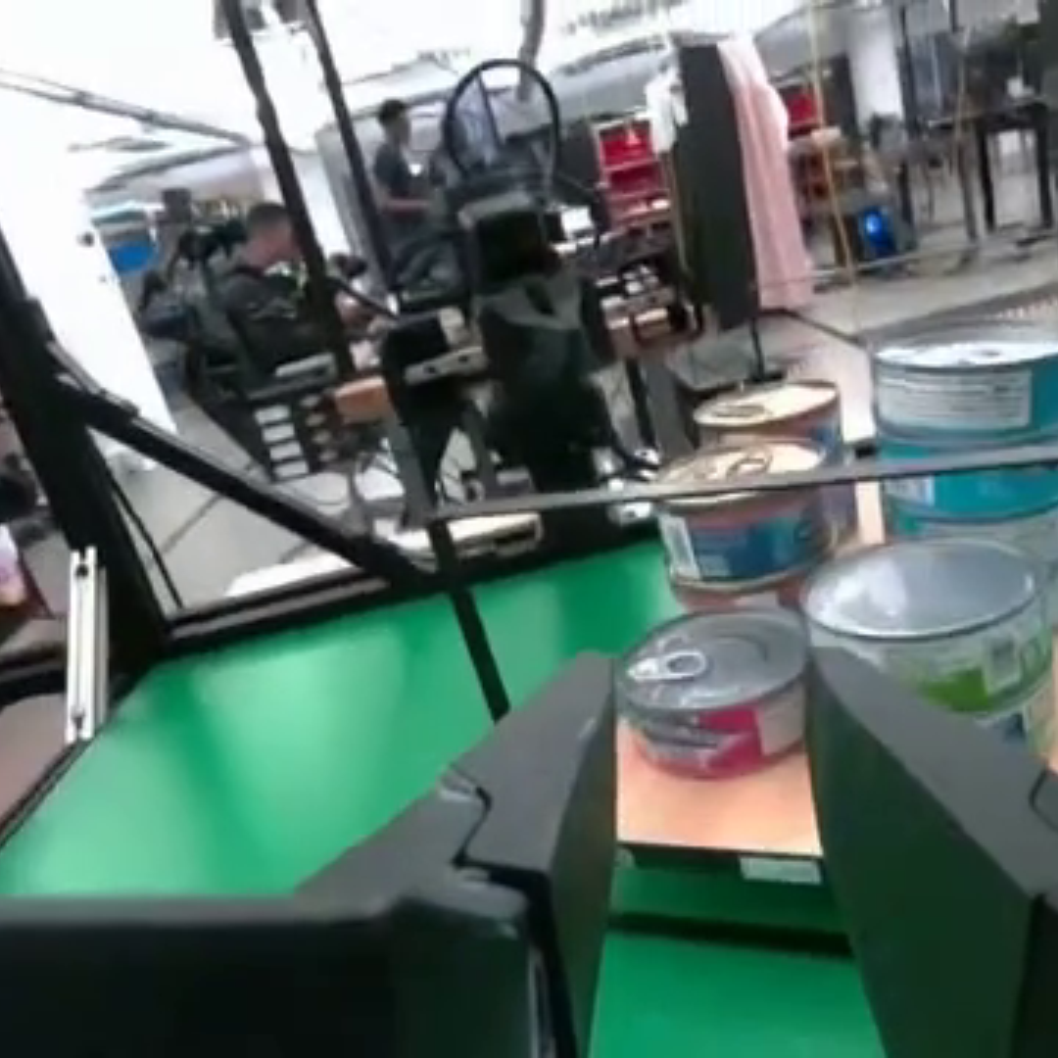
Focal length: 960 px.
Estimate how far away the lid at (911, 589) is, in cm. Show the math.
Actual size ≈ 8.0 cm
Edge pixels: (806, 589), (1035, 589)
Apparent size = 1035 − 806 = 229 px
Distance from the camera = focal length × actual size / apparent size = 960 × 8.0 / 229 = 33.5 cm
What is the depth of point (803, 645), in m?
0.39
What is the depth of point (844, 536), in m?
0.46
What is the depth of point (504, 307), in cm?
55.3
